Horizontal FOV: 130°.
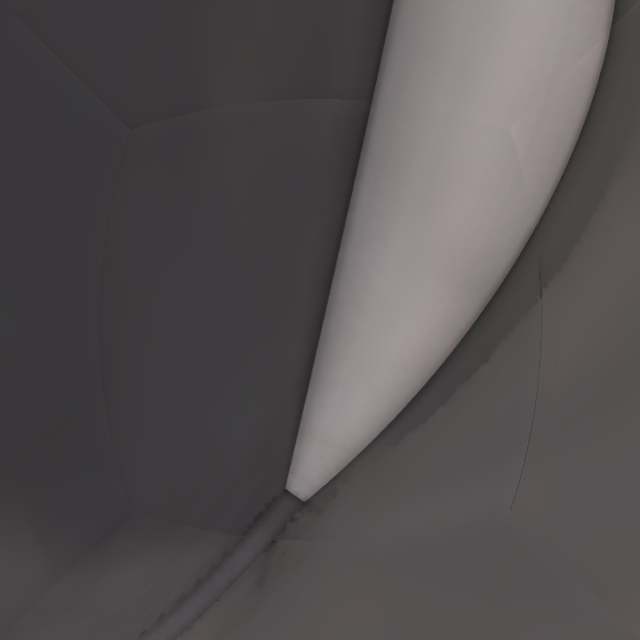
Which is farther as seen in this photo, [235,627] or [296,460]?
[296,460]

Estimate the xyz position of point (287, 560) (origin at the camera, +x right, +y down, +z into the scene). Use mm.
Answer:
(-37, 277, 239)

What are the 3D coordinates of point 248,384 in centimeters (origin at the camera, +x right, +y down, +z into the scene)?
(-5.5, 5.0, 21.0)

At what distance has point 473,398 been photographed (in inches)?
4.00

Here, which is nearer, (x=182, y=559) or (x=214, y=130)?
(x=214, y=130)

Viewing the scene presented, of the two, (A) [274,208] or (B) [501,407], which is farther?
(A) [274,208]

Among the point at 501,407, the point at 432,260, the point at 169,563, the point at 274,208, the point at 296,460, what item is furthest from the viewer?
the point at 296,460

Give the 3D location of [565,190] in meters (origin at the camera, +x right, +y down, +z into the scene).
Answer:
(0.117, -0.062, 0.087)

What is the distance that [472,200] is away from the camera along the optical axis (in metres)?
0.140

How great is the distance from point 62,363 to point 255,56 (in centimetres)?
12.3

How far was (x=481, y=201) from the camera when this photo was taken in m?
0.137

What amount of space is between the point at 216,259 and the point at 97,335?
0.058 m

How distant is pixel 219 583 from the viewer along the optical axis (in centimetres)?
84.8

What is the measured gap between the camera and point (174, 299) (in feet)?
0.336

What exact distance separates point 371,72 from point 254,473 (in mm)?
514

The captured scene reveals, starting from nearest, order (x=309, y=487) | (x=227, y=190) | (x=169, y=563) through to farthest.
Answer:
(x=227, y=190) → (x=169, y=563) → (x=309, y=487)

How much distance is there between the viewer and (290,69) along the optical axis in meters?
0.079

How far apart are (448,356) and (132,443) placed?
9.12 inches

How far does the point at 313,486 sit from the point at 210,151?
3.153 feet

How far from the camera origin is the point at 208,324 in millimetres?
131

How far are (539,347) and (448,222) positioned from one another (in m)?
0.116

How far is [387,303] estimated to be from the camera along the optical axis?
0.743ft

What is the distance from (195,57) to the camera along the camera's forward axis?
5.0 cm
